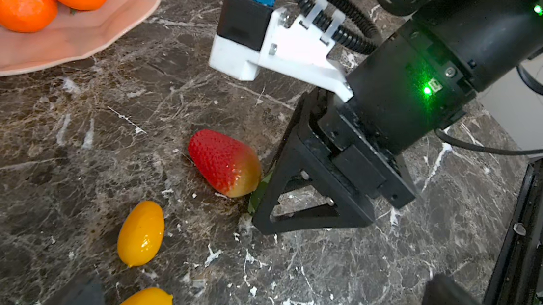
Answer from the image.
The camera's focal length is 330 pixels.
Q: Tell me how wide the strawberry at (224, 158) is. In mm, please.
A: 37 millimeters
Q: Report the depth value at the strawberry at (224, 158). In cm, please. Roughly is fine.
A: 24 centimeters
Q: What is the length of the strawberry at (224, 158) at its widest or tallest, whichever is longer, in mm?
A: 58 millimeters
